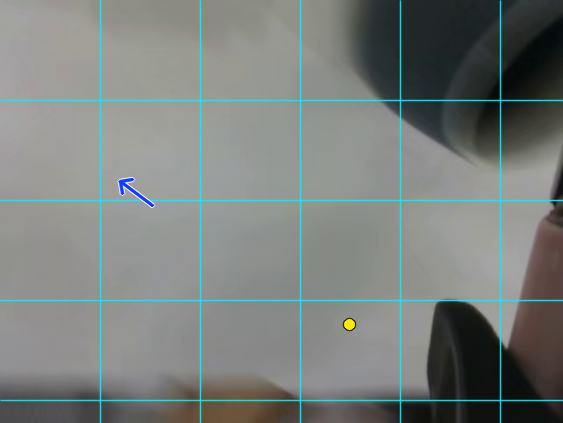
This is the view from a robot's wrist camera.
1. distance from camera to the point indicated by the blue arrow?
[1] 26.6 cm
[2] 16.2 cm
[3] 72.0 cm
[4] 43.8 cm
1
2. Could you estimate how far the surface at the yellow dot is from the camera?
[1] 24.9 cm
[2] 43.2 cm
2
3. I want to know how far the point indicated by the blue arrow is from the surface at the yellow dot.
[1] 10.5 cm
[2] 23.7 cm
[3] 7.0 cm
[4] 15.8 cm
2
